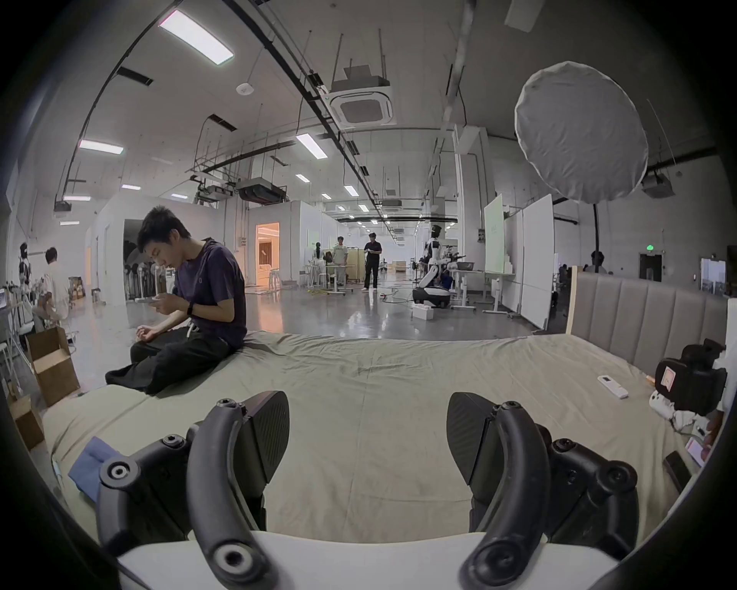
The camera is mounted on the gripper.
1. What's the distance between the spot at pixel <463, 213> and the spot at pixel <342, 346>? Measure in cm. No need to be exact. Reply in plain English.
The spot at pixel <463, 213> and the spot at pixel <342, 346> sit about 572cm from each other.
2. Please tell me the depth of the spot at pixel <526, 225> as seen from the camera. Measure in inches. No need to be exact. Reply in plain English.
The spot at pixel <526, 225> has a depth from the camera of 108in.
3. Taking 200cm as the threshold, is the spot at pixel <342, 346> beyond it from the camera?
No.
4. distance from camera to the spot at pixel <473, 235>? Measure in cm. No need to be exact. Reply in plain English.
The depth of the spot at pixel <473, 235> is 530cm.
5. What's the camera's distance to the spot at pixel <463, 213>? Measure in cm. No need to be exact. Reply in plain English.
Relative to the camera, the spot at pixel <463, 213> sits at a depth of 534cm.
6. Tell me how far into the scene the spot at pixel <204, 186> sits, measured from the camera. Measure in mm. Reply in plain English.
From the lens, the spot at pixel <204, 186> is about 5083mm away.
